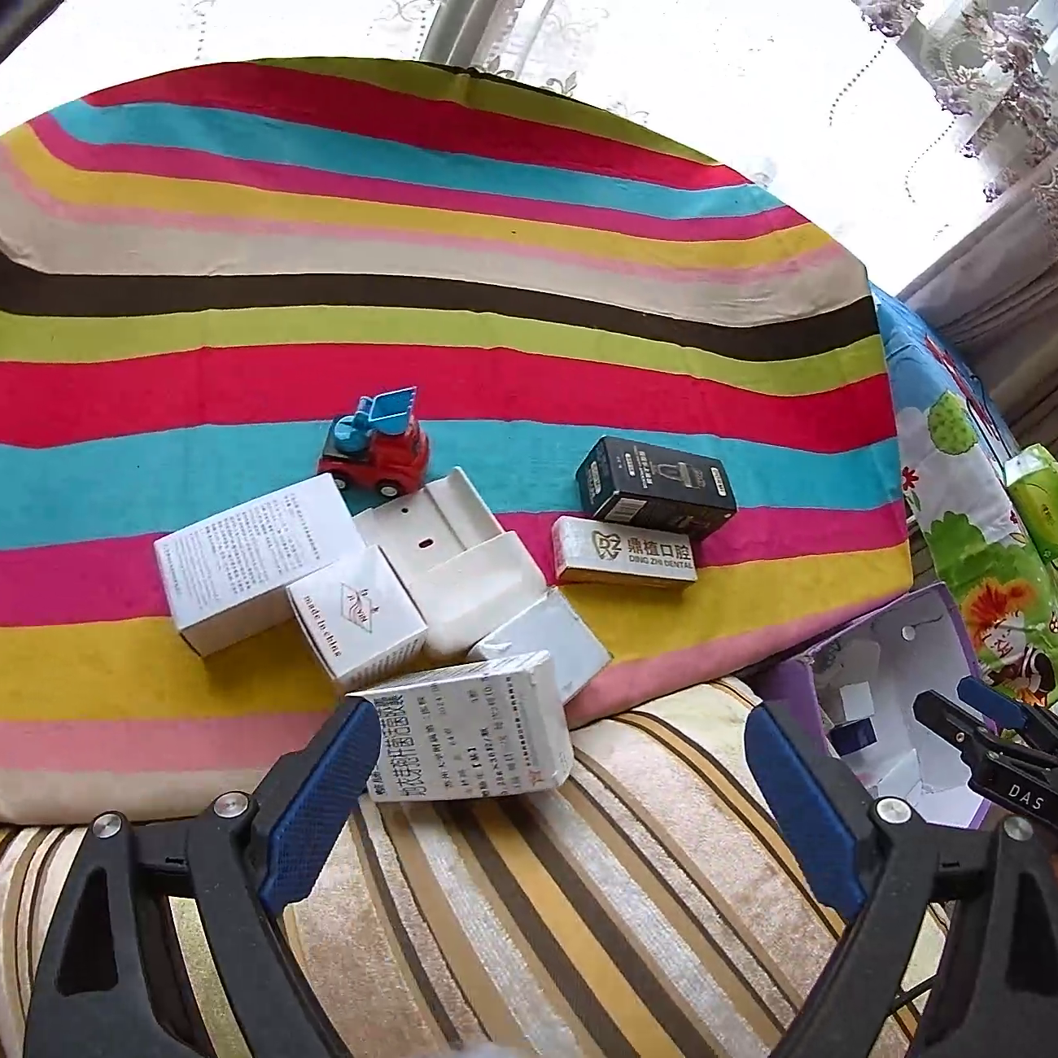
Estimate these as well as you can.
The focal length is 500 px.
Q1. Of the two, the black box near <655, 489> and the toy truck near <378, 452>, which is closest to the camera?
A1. Should be the toy truck.

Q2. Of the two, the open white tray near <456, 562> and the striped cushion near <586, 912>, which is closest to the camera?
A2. Should be the striped cushion.

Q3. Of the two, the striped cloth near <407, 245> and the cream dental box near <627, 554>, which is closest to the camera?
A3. Should be the cream dental box.

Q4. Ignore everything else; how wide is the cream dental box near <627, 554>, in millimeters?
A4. My estimate is 31 millimeters.

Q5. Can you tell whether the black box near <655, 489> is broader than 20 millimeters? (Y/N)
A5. Y

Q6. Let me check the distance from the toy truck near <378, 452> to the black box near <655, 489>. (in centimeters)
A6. I'd say 14.1 centimeters.

